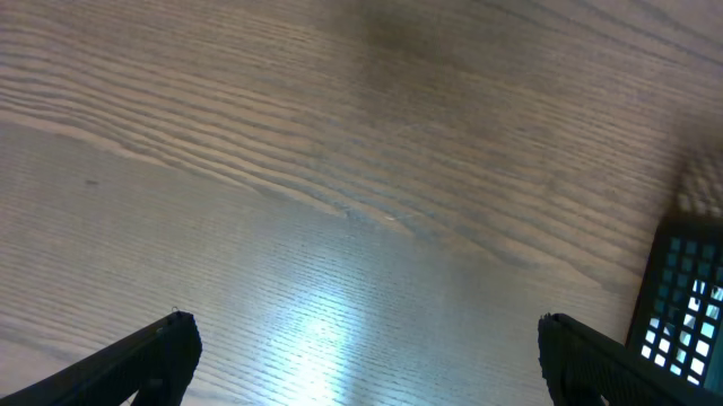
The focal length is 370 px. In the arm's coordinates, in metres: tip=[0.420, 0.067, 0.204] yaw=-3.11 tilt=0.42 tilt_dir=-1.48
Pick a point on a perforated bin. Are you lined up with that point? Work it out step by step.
Perforated bin: at (673, 331)
Going straight down, the gripper lands at: (369, 234)
Error right in the picture ≈ 0.232 m
Error up in the picture ≈ -0.066 m
Picture right, in the arm's axes = (cos(yaw), sin(yaw)) = (cos(-3.11), sin(-3.11)) = (-1.000, -0.032)
Picture up, in the arm's axes = (-sin(yaw), cos(yaw)) = (0.032, -1.000)
Move = error right * picture right + error up * picture up = 0.232 * (-1.000, -0.032) + (-0.066) * (0.032, -1.000) = (-0.234, 0.059) m
Target = tip + move = (0.420, 0.067) + (-0.234, 0.059) = (0.186, 0.126) m
Length of the move = sqrt((-0.234)^2 + 0.059^2) = 0.241 m
Lined up (within 0.02 m)? 0.241 >= 0.02, so no
